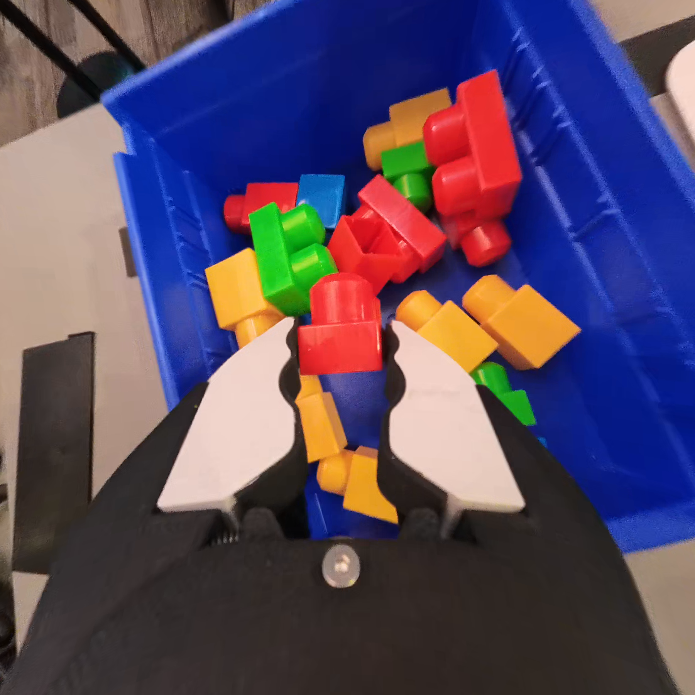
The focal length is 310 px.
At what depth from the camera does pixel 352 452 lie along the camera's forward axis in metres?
0.197

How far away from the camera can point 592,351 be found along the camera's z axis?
6.81 inches

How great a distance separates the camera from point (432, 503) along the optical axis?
64 millimetres

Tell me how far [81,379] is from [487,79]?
1.158 ft

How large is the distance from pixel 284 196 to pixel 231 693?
0.229 meters

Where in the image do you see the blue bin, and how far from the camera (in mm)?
(634,259), 133 mm

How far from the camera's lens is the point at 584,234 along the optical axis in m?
0.154

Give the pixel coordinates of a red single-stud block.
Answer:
[340, 331]

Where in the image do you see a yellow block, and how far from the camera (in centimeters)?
(236,287), 17.4 centimeters

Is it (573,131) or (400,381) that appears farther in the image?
(573,131)

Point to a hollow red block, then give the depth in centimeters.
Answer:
[382, 239], 19.4 centimeters

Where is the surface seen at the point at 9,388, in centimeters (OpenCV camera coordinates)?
(-30.1, 3.6, 27.2)

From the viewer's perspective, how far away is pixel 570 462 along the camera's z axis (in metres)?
0.191

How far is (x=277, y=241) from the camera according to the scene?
0.581 feet

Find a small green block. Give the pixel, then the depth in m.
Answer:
(408, 171), 0.200 m

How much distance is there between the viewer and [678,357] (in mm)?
130

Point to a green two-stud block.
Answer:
[290, 255]

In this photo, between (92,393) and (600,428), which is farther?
(92,393)

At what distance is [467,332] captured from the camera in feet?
0.591

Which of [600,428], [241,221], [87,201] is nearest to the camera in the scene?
[600,428]

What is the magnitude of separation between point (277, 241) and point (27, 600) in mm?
344

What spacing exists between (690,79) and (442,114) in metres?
0.181

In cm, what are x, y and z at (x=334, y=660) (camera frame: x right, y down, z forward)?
(-0.2, 4.0, 4.0)
